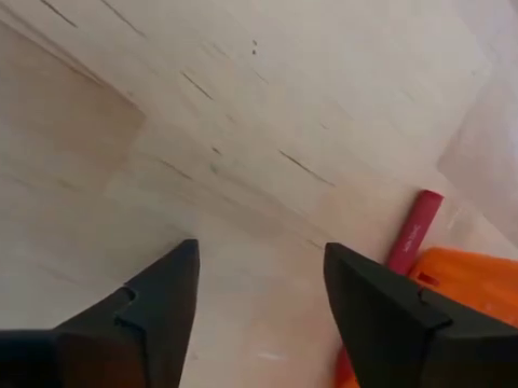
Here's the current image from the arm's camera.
Distance from the fingertips to the red crayon at (x=414, y=229): 64 mm.
To point right at the orange bin at (x=477, y=293), I need to shift 73 mm right and 17 mm down.
